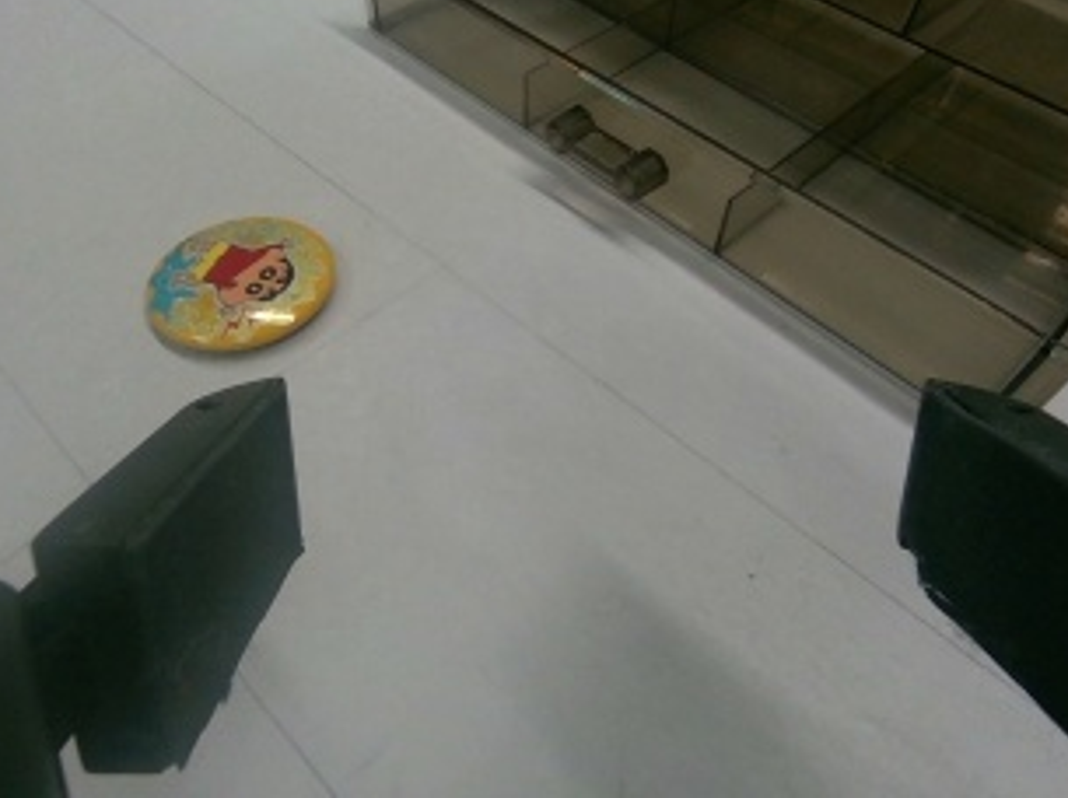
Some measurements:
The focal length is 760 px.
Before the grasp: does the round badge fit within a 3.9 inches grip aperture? yes
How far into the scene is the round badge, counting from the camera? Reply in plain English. Roughly 7.0 inches.
